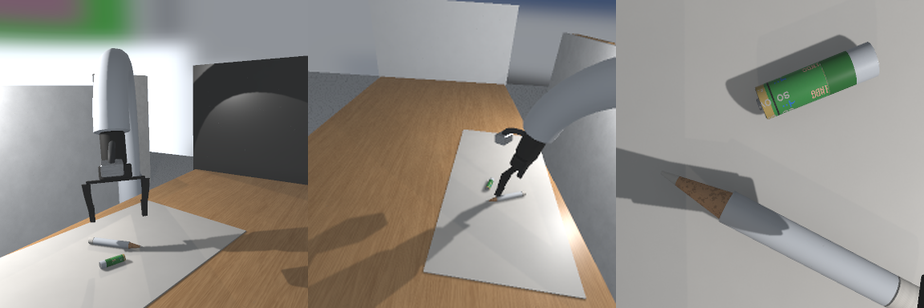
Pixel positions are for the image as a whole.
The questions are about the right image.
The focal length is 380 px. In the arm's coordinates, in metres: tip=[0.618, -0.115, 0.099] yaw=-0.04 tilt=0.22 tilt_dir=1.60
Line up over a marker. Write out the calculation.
Marker: at (804, 245)
Where the gripper would land: (767, 245)
Gap right in the image: about 0.017 m
Gap up in the image: about 0.004 m
Image right, in the arm's axes = (cos(yaw), sin(yaw)) = (cos(-0.04), sin(-0.04)) = (0.999, -0.040)
Image up, in the arm's axes = (-sin(yaw), cos(yaw)) = (0.040, 0.999)
Move = gap right * image right + gap up * image up = 0.017 * (0.999, -0.040) + 0.004 * (0.040, 0.999) = (0.017, 0.003) m
Goal = tip + move = (0.618, -0.115) + (0.017, 0.003) = (0.635, -0.112) m
Distance to move = sqrt(0.017^2 + 0.003^2) = 0.017 m
Already lined up (within 0.02 m)? 0.017 < 0.02, so yes
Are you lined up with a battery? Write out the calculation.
Battery: at (818, 81)
Where the gripper would land: (767, 245)
Gap right in the image: about 0.023 m
Gap up in the image: about 0.071 m
Image right, in the arm's axes = (cos(yaw), sin(yaw)) = (cos(-0.04), sin(-0.04)) = (0.999, -0.040)
Image up, in the arm's axes = (-sin(yaw), cos(yaw)) = (0.040, 0.999)
Move = gap right * image right + gap up * image up = 0.023 * (0.999, -0.040) + 0.071 * (0.040, 0.999) = (0.026, 0.070) m
Goal = tip + move = (0.618, -0.115) + (0.026, 0.070) = (0.644, -0.045) m
Distance to move = sqrt(0.026^2 + 0.070^2) = 0.075 m
Lined up (within 0.02 m)? 0.075 >= 0.02, so no
